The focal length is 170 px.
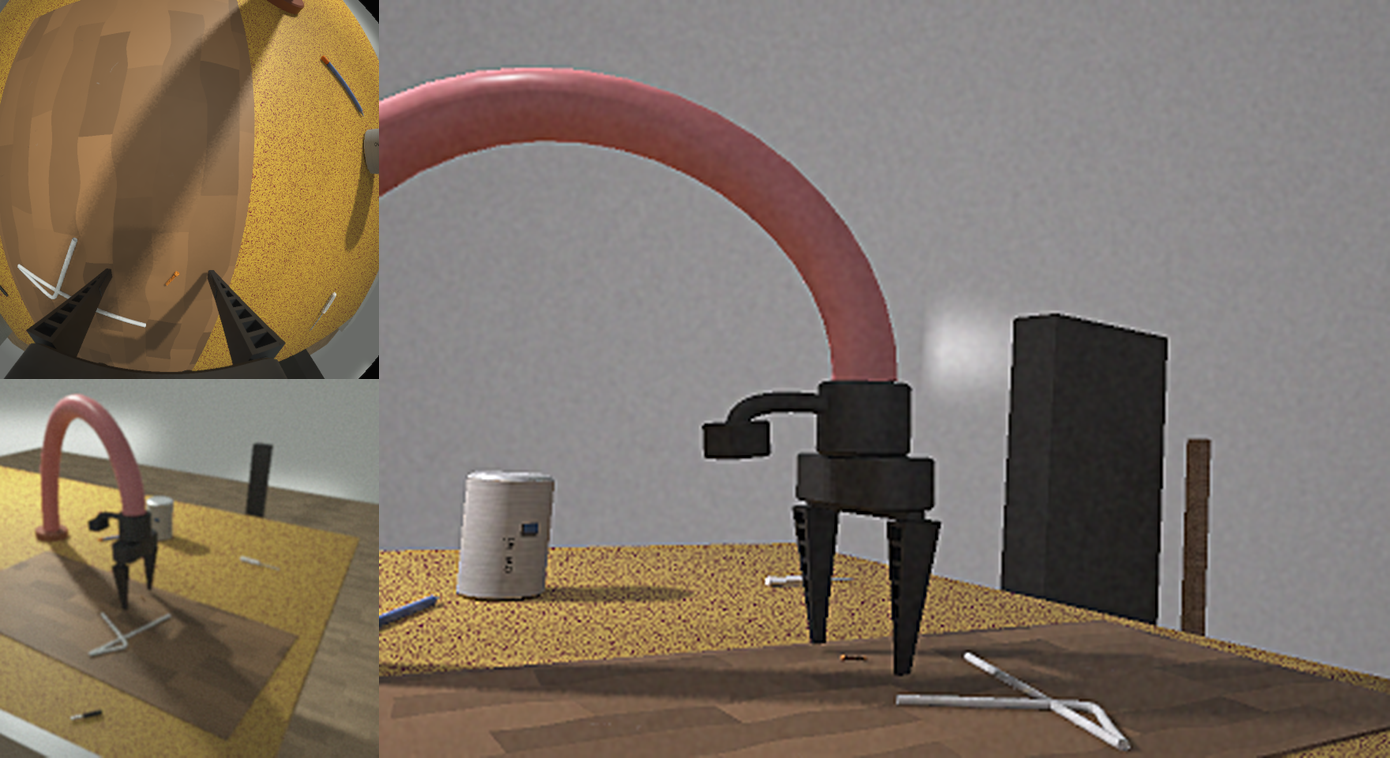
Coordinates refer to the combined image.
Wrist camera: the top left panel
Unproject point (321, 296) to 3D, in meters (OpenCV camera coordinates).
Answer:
(0.247, 0.187, 0.196)

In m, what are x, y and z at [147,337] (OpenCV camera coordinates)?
(-0.047, 0.203, 0.161)

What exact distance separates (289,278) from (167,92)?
0.252 m

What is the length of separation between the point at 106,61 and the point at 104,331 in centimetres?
33.4

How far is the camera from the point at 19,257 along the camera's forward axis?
0.415ft

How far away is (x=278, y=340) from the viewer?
52mm

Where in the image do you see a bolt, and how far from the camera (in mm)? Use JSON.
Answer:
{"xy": [172, 278], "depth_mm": 146}

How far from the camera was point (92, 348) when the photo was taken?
15.9cm

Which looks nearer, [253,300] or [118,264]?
[118,264]

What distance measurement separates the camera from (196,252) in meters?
0.148

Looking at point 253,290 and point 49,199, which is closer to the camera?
point 49,199

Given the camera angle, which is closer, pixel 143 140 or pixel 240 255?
pixel 143 140

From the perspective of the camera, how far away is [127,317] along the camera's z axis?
15.3 cm

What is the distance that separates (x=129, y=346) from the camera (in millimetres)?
162

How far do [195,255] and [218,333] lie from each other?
5.80 inches

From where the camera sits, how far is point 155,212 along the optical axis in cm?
13.9

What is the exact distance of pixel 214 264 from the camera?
152 millimetres

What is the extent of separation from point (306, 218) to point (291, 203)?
0.113 ft
